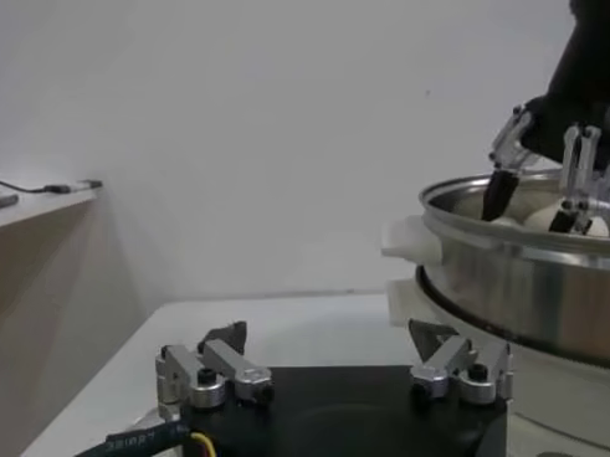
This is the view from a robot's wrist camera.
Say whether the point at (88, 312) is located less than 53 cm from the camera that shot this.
no
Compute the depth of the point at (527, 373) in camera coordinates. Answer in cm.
I'd estimate 25.5 cm.
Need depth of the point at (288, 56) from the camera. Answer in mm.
Approximately 612 mm.
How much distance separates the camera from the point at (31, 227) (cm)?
I'd say 71.3 cm.
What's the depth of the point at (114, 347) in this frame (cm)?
Its depth is about 76.7 cm.
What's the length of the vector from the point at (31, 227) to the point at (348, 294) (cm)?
Close to 56.5 cm.
